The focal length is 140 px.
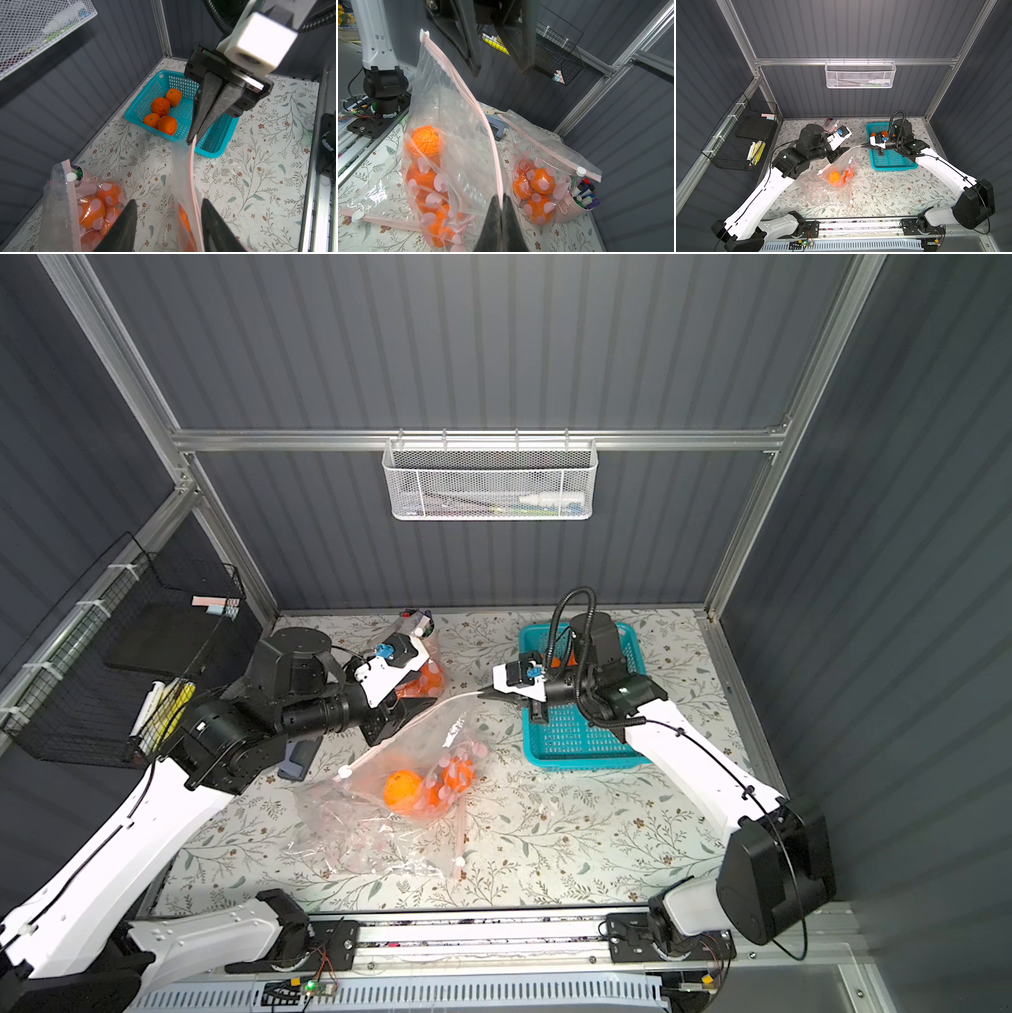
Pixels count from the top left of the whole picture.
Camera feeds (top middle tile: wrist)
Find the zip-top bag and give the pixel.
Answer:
(457, 113)

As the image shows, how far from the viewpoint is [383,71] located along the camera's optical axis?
341 millimetres

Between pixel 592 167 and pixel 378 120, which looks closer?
pixel 592 167

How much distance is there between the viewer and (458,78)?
0.12 metres

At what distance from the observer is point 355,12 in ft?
0.93

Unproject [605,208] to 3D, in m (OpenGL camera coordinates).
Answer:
(0.365, -0.282, -0.534)

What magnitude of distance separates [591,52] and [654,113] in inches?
12.19

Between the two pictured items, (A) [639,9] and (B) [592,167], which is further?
(A) [639,9]

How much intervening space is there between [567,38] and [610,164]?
49.6 cm

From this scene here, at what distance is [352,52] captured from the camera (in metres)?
0.53

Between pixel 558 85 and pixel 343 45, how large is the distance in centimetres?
91.9

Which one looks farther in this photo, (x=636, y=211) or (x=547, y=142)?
(x=636, y=211)

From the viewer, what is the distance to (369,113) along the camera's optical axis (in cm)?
39.2

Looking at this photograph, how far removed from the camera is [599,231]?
0.52 m

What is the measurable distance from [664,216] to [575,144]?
38.8cm

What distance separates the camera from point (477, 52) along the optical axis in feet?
0.37

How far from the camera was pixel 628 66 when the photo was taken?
1.966 ft

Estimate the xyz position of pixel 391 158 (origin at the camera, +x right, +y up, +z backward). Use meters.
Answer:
(-0.293, -0.077, -0.356)
